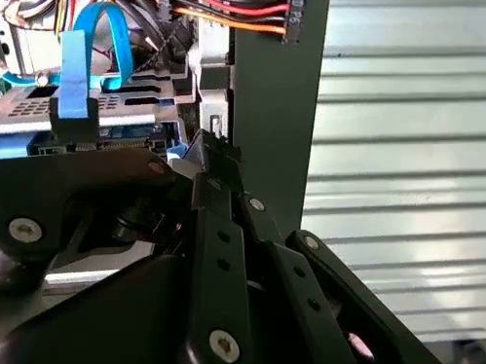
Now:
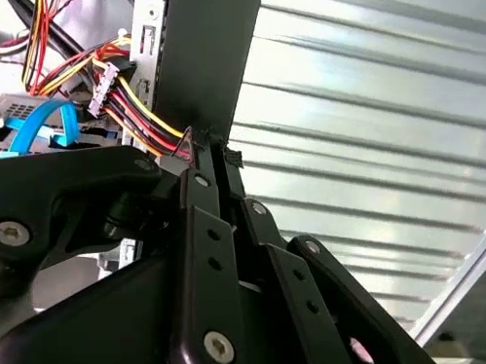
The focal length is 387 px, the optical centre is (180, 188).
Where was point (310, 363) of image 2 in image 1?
on the gripper
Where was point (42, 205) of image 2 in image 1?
on the gripper
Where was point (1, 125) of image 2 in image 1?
[45, 82]
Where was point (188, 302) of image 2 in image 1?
on the gripper
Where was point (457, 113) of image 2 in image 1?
out of view
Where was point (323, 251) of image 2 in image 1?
on the gripper
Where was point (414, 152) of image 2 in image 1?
out of view
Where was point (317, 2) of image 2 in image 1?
out of view
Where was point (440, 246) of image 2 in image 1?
out of view
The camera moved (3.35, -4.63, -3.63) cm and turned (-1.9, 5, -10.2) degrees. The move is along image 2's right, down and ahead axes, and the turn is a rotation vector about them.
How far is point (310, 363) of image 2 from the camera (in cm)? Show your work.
In image 1: it moves with the camera, so can't triangulate
Depth ≈ 7.0 cm
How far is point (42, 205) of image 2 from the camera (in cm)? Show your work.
In image 1: it moves with the camera, so can't triangulate
Depth ≈ 7.9 cm
